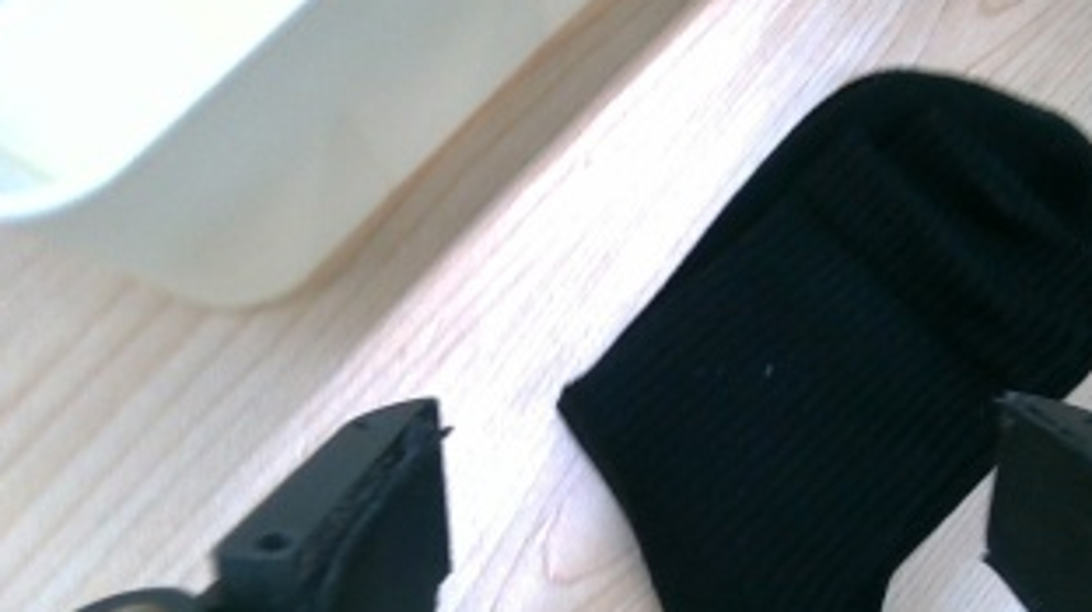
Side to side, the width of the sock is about 8.7 cm.
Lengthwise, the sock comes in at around 15.3 cm.
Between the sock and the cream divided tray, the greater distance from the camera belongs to the sock.
